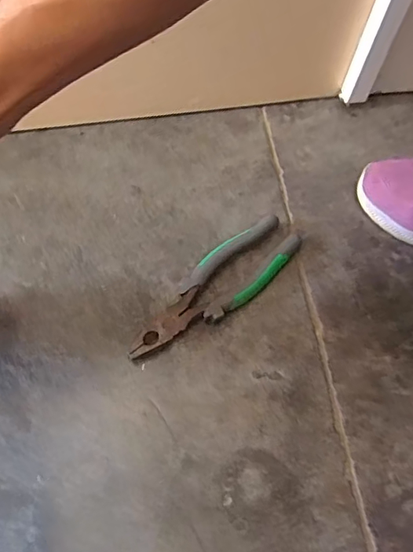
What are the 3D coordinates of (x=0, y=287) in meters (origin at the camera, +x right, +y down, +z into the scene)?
(-0.207, 0.011, 0.462)

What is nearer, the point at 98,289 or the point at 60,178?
the point at 98,289

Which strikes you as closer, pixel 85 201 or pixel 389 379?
pixel 389 379

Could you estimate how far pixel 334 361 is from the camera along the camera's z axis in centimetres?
45.2

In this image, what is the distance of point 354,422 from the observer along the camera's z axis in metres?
0.426

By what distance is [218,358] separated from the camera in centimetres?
44.3

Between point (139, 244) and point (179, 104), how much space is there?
182 mm

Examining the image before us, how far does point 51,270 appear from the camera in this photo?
1.552 feet

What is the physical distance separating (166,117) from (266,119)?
12.1cm

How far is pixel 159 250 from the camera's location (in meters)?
0.492

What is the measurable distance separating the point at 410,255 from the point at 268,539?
31.8 centimetres

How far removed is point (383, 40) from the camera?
1.709 ft

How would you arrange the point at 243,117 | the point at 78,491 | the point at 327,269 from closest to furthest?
1. the point at 78,491
2. the point at 327,269
3. the point at 243,117

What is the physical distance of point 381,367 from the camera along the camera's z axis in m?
0.452

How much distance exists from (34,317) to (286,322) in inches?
9.74

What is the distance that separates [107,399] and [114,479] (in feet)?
0.231

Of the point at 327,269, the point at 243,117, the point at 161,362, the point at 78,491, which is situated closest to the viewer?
the point at 78,491

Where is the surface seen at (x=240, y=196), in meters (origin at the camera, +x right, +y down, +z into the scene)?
(0.037, -0.088, 0.532)

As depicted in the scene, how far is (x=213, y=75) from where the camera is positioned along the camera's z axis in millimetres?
536

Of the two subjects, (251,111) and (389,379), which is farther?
(251,111)

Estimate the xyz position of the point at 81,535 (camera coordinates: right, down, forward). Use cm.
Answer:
(-10.2, 21.1, 36.3)

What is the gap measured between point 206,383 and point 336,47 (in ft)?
1.294

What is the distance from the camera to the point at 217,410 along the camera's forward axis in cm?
42.1
